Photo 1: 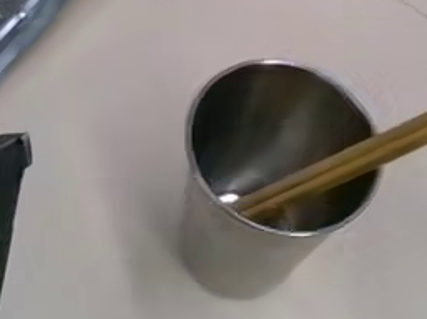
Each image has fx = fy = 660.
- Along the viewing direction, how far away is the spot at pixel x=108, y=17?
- Its depth is about 34.3cm.
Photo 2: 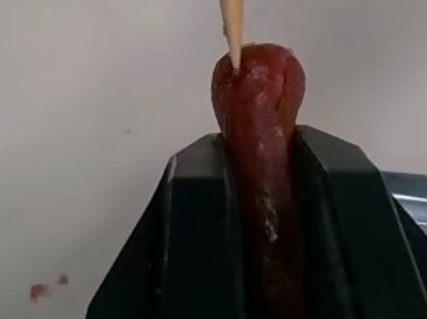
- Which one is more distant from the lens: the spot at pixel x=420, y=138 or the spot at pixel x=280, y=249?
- The more distant is the spot at pixel x=420, y=138.
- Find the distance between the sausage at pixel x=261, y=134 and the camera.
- Depth: 8.8cm.
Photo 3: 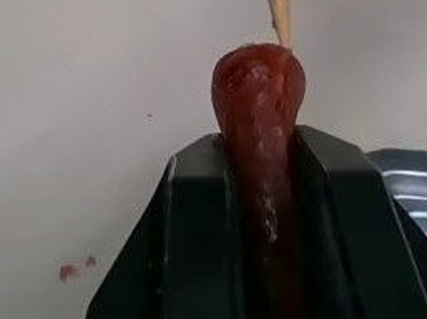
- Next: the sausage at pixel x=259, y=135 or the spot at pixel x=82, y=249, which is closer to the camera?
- Closer: the sausage at pixel x=259, y=135
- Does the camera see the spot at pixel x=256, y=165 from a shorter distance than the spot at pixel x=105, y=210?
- yes
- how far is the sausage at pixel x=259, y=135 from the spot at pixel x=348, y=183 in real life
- About 1.8cm.
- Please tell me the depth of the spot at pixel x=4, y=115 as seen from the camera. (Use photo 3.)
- It's roughly 17.9cm from the lens.
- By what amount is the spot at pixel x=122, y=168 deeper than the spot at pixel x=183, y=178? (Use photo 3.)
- The spot at pixel x=122, y=168 is farther by 9.5cm.
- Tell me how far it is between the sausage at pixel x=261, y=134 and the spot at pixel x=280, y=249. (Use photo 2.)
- Around 1.7cm.
